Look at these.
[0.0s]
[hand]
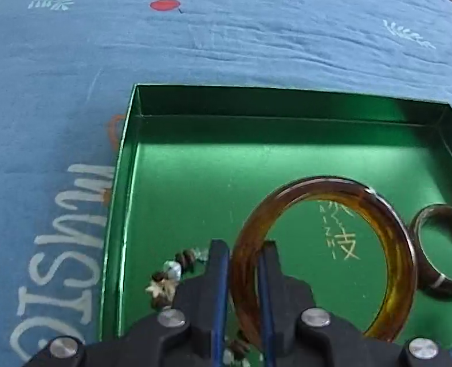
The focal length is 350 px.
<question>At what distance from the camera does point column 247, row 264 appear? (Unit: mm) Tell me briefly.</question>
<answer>Approximately 115 mm.</answer>
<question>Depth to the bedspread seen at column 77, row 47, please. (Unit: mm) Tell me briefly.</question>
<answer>I'd say 351 mm.</answer>
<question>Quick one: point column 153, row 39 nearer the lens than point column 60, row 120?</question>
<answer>No.</answer>
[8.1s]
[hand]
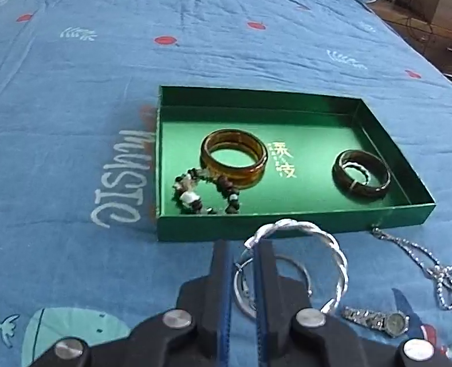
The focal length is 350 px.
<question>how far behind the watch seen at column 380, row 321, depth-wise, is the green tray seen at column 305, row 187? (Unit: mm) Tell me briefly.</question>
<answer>Close to 113 mm.</answer>
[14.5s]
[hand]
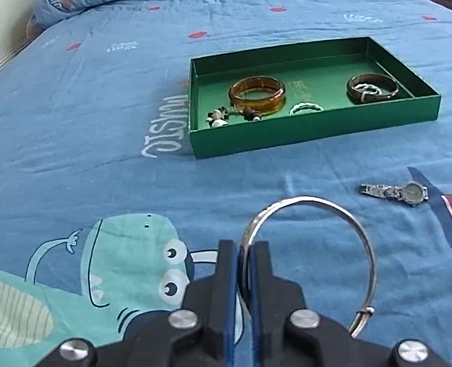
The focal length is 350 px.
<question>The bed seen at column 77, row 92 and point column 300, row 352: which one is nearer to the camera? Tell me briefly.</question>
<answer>Point column 300, row 352 sits closer.</answer>
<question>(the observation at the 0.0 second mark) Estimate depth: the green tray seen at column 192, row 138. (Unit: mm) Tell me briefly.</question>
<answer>Roughly 274 mm from the viewpoint.</answer>
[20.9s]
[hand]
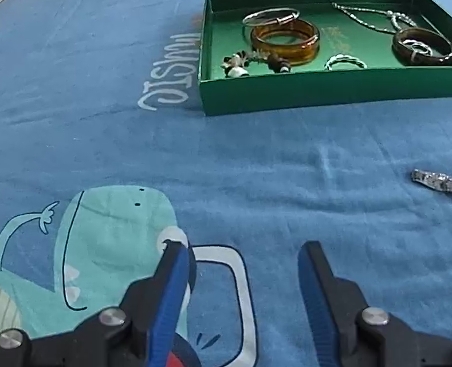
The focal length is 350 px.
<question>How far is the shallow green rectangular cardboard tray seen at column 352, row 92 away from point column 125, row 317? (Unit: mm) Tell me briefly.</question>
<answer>Estimated: 263 mm.</answer>
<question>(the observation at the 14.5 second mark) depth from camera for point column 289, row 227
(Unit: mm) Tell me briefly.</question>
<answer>Somewhere near 301 mm.</answer>
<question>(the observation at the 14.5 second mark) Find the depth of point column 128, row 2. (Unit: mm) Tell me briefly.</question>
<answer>Depth: 1209 mm.</answer>
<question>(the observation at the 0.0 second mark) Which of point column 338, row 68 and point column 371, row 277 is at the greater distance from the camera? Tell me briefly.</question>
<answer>Looks like point column 338, row 68.</answer>
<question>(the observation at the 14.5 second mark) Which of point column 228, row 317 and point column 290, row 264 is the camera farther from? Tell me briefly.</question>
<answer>Point column 290, row 264 is the farther one.</answer>
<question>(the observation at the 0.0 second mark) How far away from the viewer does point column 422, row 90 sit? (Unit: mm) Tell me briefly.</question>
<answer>370 mm or so.</answer>
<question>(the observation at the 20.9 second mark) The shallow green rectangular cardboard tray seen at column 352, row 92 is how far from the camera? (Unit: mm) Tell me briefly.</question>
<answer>I'd say 278 mm.</answer>
